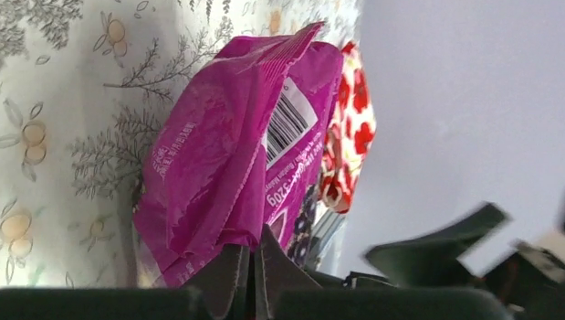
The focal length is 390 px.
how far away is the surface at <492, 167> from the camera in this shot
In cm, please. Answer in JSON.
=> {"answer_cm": 67.8}
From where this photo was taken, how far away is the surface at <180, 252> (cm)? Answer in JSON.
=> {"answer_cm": 13.2}
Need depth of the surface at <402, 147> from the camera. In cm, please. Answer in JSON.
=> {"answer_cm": 72.8}
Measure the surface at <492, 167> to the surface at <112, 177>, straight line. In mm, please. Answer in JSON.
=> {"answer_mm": 655}
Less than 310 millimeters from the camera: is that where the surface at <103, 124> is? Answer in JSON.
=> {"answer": true}
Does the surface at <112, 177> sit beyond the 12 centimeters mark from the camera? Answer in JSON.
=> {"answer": true}
